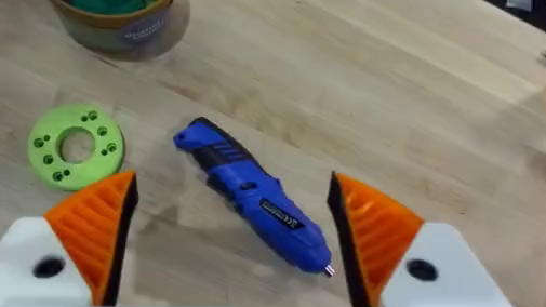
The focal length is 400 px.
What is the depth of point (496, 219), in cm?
48.7
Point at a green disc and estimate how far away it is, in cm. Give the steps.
Pixel: (71, 118)
Edge pixels: (32, 166), (116, 125)
Size in the image = sqrt((116 - 32)**2 + (166 - 125)**2) = 93 px
Real size ~ 9.0 cm
Distance = focal length * real size / size in the image = 400 * 9.0 / 93 = 38.7 cm
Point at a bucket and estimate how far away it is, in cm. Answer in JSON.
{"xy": [112, 34], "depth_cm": 38.3}
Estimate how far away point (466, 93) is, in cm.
51.0
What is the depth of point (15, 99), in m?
0.413
